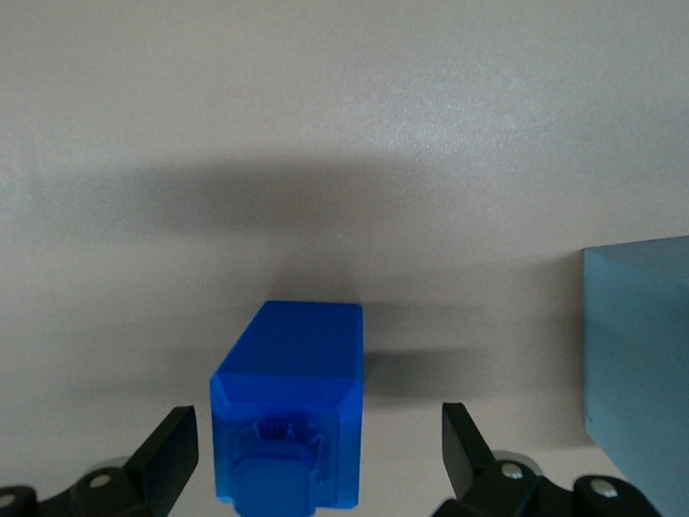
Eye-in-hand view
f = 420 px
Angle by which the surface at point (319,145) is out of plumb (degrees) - 90 deg
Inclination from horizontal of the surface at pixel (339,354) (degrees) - 89 deg
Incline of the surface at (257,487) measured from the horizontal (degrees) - 2 deg
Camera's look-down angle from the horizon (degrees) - 79 deg
